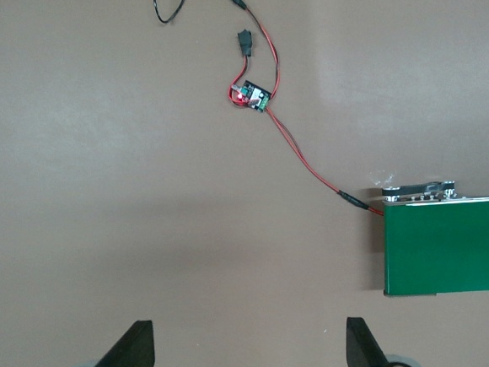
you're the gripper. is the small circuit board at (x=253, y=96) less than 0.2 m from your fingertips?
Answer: no
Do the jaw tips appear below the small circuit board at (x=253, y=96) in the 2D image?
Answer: yes
